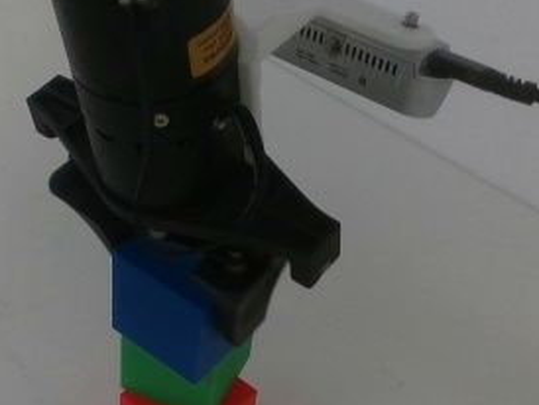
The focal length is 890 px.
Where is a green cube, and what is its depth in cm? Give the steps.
Pixel: (195, 398)
Endpoints: (120, 380), (234, 382)
Size in the image = sqrt((234 - 120)**2 + (382 - 380)**2) = 114 px
True size ~ 5.8 cm
Distance = focal length * true size / size in the image = 890 * 5.8 / 114 = 45.3 cm
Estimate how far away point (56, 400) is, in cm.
50.2
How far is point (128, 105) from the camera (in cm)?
27.4
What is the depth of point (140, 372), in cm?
43.0
